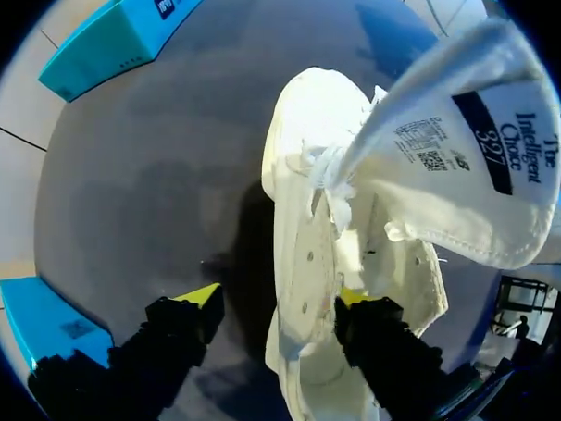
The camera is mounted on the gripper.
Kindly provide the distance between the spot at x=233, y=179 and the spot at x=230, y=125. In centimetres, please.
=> 5.9 centimetres.
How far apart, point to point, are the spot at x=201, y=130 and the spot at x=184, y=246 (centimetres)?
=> 11.7 centimetres.
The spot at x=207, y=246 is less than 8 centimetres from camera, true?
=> No.
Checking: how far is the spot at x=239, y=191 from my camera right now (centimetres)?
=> 17.1 centimetres.
